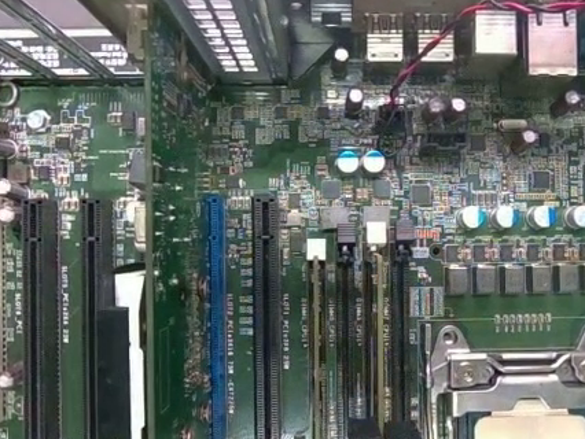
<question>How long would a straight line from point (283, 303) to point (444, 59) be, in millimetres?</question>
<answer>105mm</answer>
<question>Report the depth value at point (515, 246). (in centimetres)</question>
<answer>19.7cm</answer>
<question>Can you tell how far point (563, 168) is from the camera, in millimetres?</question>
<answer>198mm</answer>
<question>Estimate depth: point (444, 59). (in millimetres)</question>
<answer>188mm</answer>
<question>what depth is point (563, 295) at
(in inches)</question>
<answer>7.7in</answer>
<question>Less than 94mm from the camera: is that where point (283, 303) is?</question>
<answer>No</answer>
